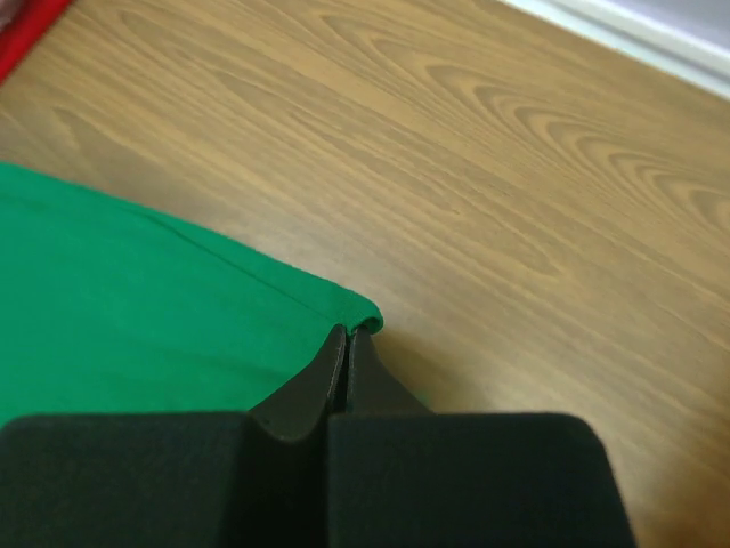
Q1. Could you check if the spot at (331,336) is closer to the camera than 7 centimeters?
(a) Yes
(b) No
A1. (b)

Q2. Assess if the spot at (355,389) is at a larger distance from the camera than the spot at (313,223).
(a) Yes
(b) No
A2. (b)

Q3. How far apart are the spot at (355,389) and the spot at (313,223) in real space, point to point?
(a) 21 centimeters
(b) 98 centimeters
(c) 10 centimeters
(d) 45 centimeters
A3. (a)

Q4. How far from the spot at (331,336) is the spot at (137,396)?
(a) 80 centimeters
(b) 20 centimeters
(c) 10 centimeters
(d) 40 centimeters
A4. (b)

